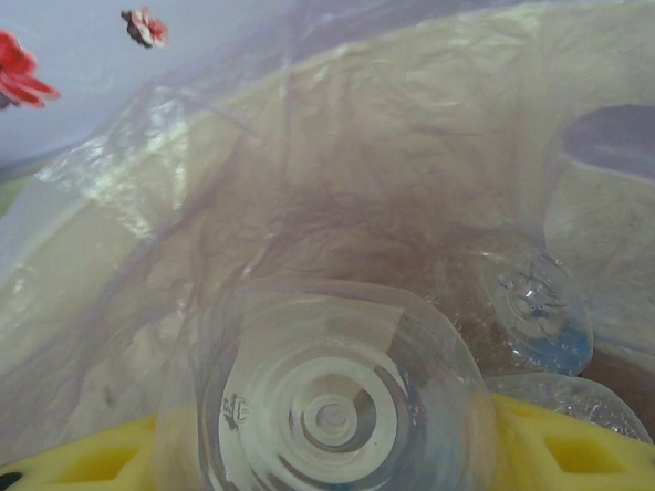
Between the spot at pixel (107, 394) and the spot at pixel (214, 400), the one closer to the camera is the spot at pixel (214, 400).
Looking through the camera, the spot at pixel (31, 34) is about 16.0 in away.
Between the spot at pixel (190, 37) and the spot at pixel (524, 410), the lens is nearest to the spot at pixel (524, 410).
